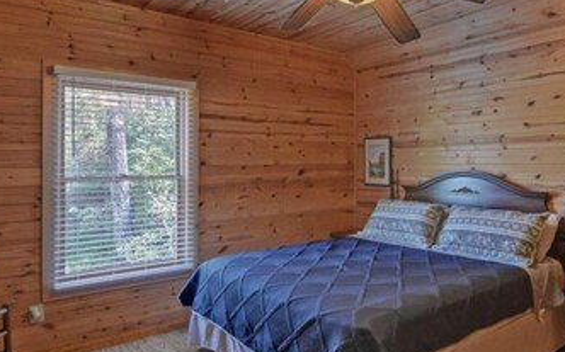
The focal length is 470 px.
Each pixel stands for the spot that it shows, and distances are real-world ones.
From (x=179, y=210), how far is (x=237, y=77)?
1.33 metres

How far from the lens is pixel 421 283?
8.67 feet

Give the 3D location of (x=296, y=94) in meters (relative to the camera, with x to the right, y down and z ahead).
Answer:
(0.18, -0.85, 4.95)

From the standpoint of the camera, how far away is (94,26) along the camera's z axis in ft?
13.2

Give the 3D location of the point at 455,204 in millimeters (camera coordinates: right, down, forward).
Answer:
(1561, 260, 3994)

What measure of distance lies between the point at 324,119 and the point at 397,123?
2.68 feet

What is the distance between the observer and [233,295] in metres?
2.99

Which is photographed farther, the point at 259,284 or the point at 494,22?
the point at 494,22

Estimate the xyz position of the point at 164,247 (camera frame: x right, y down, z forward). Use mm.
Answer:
(-951, 610, 4277)

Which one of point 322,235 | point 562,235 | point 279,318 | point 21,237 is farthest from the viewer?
point 322,235

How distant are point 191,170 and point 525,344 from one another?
9.94ft

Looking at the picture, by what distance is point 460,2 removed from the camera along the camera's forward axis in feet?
11.8

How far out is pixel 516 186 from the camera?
3.54 metres

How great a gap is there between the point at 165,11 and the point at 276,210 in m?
2.01

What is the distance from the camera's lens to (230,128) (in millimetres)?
4559

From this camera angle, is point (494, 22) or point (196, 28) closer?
point (494, 22)

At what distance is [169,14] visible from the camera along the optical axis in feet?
14.1

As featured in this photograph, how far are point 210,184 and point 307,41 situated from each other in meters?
1.78

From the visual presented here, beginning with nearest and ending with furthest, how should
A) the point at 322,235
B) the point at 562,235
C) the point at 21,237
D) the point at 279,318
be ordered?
the point at 279,318
the point at 562,235
the point at 21,237
the point at 322,235

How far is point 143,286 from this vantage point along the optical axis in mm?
4188

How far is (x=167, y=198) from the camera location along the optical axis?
14.1 ft

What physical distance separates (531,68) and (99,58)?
11.1 feet

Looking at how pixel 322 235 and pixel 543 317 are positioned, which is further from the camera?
pixel 322 235
